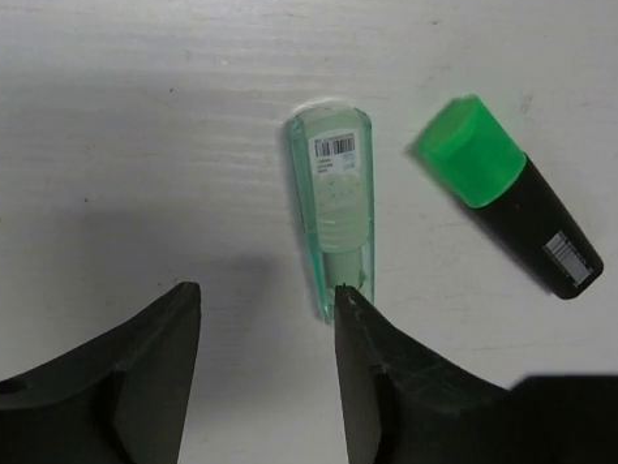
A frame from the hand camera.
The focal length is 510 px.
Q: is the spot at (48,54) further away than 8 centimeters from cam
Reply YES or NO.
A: YES
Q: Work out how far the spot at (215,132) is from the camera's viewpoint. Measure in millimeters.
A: 166 millimeters
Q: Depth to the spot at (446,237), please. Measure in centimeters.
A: 20.6 centimeters
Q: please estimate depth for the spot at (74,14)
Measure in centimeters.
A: 14.2 centimeters
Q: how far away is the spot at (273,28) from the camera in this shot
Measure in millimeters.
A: 158 millimeters
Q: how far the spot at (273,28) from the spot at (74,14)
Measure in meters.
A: 0.058 meters
